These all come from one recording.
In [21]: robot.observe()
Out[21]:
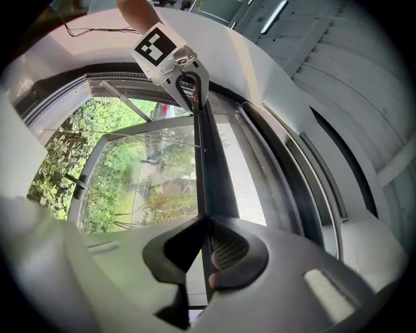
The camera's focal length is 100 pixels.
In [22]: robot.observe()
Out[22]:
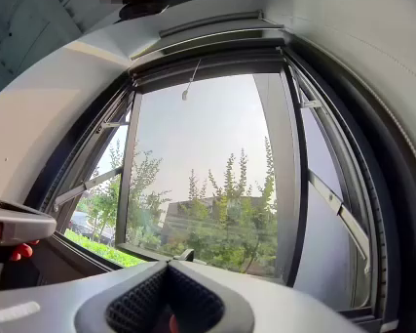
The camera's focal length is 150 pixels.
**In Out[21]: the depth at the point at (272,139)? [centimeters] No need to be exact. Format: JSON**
{"result_cm": 28}

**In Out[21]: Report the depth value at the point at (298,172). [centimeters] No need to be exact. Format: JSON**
{"result_cm": 21}

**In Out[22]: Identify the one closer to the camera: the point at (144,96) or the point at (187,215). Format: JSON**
{"result": "point at (187,215)"}

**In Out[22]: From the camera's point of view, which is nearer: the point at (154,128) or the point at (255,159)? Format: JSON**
{"result": "point at (255,159)"}

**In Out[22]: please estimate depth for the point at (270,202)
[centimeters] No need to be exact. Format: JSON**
{"result_cm": 47}

